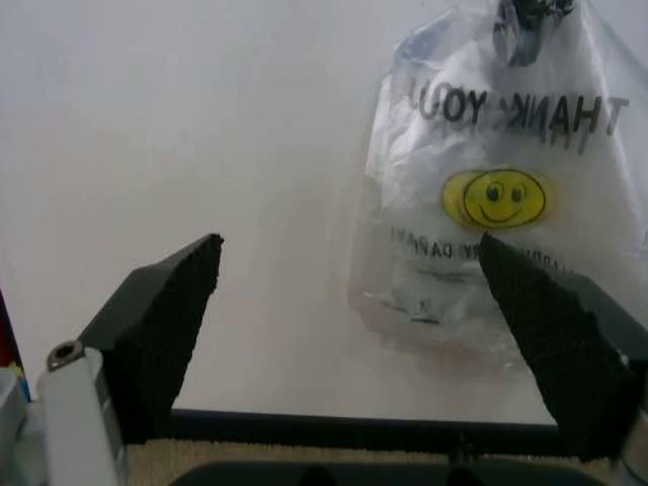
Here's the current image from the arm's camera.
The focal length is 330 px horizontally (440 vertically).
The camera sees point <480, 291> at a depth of 45 cm.
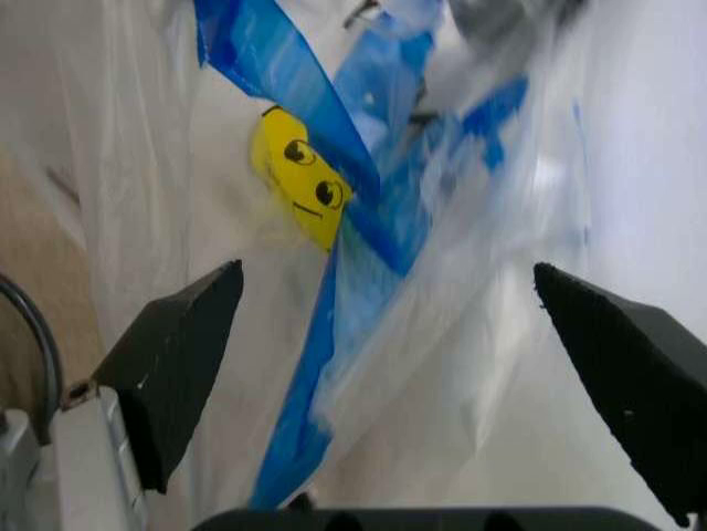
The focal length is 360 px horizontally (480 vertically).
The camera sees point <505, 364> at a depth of 22 cm.
